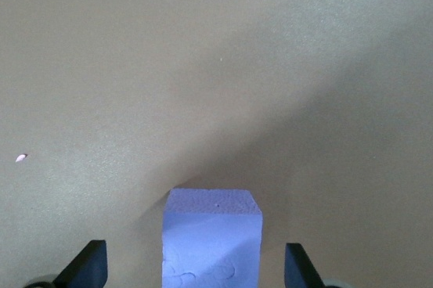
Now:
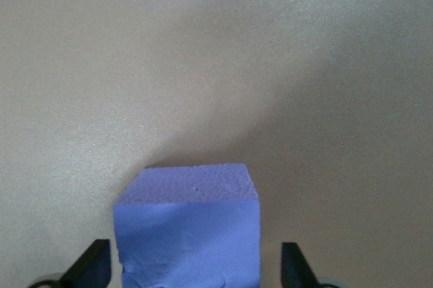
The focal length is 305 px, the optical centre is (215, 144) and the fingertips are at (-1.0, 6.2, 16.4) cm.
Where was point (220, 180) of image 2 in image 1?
[233, 200]
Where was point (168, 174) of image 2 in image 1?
[193, 193]
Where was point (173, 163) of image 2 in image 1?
[194, 185]
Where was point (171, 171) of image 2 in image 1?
[195, 192]
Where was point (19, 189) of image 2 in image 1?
[71, 199]
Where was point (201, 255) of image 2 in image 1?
[220, 250]
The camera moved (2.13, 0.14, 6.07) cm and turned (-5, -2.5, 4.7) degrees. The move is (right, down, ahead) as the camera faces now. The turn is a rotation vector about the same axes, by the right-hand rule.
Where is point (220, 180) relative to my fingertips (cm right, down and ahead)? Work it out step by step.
Match in image 1: (233, 200)
Lens distortion: small
Without the rotation = (233, 200) rotated by (5, 2.5, -4.7) degrees = (250, 171)
Shift in x = 250 - 220 = 30 px
Pixels from centre = 250 - 215 = 35 px
Depth = (focal length · move right - pixels from centre · move ahead) / shift = (305 · 2.13 - 35 · 6.07) / 30 = (649.65 - 212.45) / 30 = 437.2 / 30 = 14.6 cm
Right of the camera = (x - centre x) · depth / focal length = (220 - 215) · 14.6 / 305 = 0.2 cm
Down from the camera = (y - centre y) · depth / focal length = (180 - 144) · 14.6 / 305 = 1.7 cm
Offset = (right, down, depth) - fingertips = (0.2, 1.7, 14.6) - (-1.0, 6.2, 16.4) = (1.2, -4.5, -1.8) cm
If I closed now, would that point be between the fingertips? no
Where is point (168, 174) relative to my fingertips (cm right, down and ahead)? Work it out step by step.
Match in image 1: (193, 193)
Lens distortion: small
Without the rotation = (193, 193) rotated by (5, 2.5, -4.7) degrees = (209, 167)
Shift in x = 209 - 168 = 41 px
Pixels from centre = 209 - 215 = -6 px
Depth = (focal length · move right - pixels from centre · move ahead) / shift = (305 · 2.13 - (-6) · 6.07) / 41 = (649.65 - (-36.42)) / 41 = 686.07 / 41 = 16.7 cm
Right of the camera = (x - centre x) · depth / focal length = (168 - 215) · 16.7 / 305 = -2.6 cm
Down from the camera = (y - centre y) · depth / focal length = (174 - 144) · 16.7 / 305 = 1.6 cm
Offset = (right, down, depth) - fingertips = (-2.6, 1.6, 16.7) - (-1.0, 6.2, 16.4) = (-1.6, -4.6, 0.3) cm
If I closed now, would that point be between the fingertips? no
